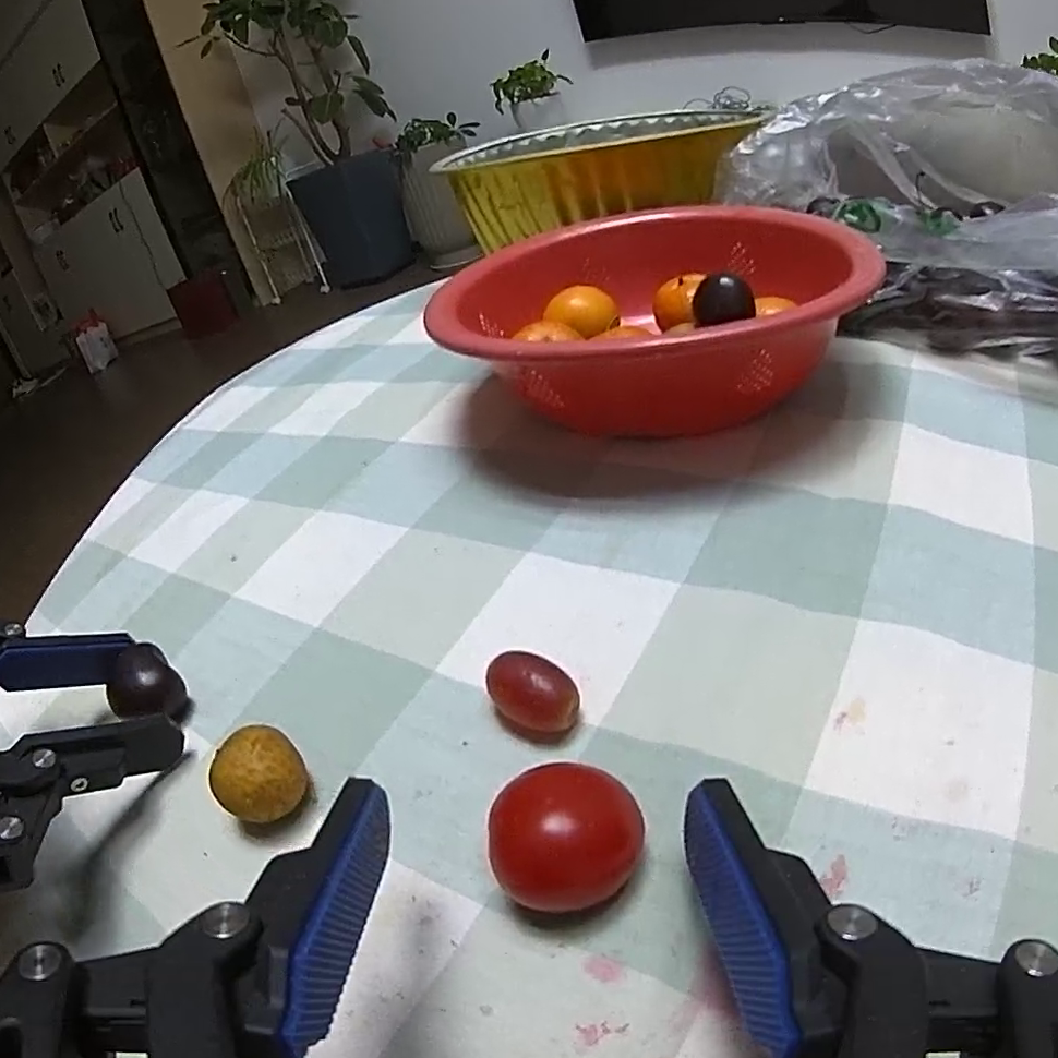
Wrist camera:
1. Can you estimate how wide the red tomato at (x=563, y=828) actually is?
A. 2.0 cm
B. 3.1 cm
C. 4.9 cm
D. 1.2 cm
B
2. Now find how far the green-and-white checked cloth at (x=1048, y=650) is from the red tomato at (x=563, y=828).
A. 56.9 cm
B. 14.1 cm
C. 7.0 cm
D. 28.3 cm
B
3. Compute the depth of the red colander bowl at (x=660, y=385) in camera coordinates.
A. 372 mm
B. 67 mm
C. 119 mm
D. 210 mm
D
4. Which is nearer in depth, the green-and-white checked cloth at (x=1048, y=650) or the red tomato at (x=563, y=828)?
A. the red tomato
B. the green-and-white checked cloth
A
